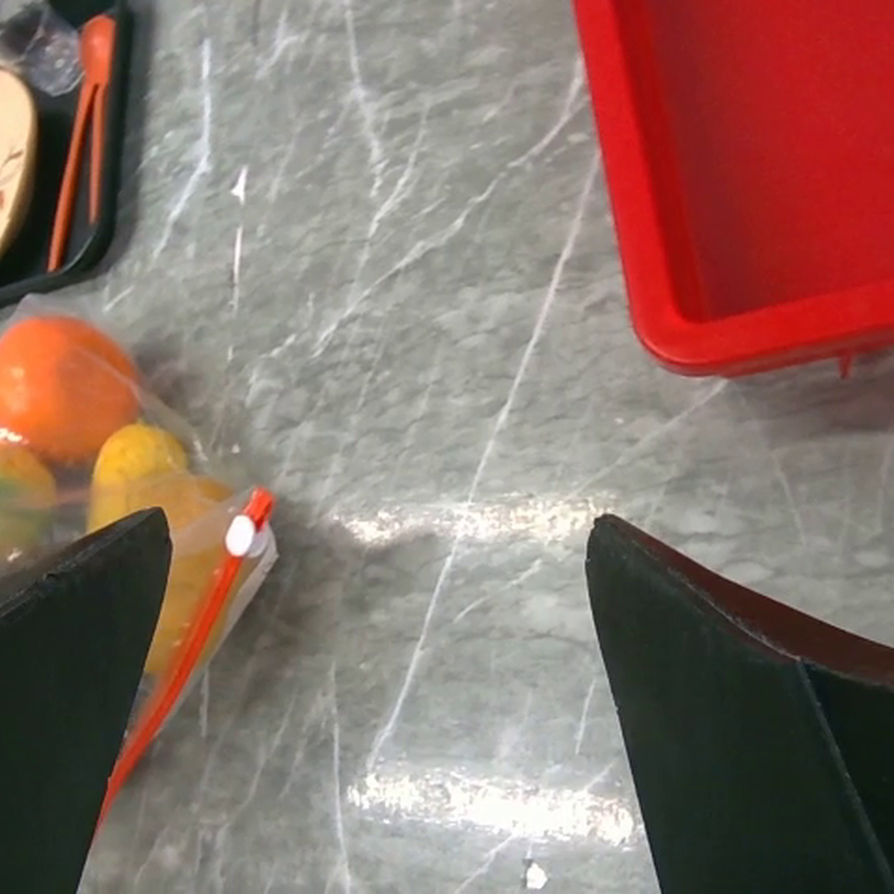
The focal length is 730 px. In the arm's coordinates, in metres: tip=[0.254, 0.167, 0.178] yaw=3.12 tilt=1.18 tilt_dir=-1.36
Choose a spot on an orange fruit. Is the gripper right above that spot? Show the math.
Orange fruit: at (58, 380)
Spot straight below the gripper: (597, 579)
Gap right in the picture: about -0.247 m
Gap up in the picture: about 0.102 m
Picture right, in the arm's axes = (cos(yaw), sin(yaw)) = (cos(3.12), sin(3.12)) = (-1.000, 0.022)
Picture up, in the arm's axes = (-sin(yaw), cos(yaw)) = (-0.022, -1.000)
Move = gap right * picture right + gap up * picture up = -0.247 * (-1.000, 0.022) + 0.102 * (-0.022, -1.000) = (0.245, -0.107) m
Target = tip + move = (0.254, 0.167) + (0.245, -0.107) = (0.499, 0.060) m
Length of the move = sqrt(0.245^2 + (-0.107)^2) = 0.267 m
Lined up (within 0.02 m)? 0.267 >= 0.02, so no
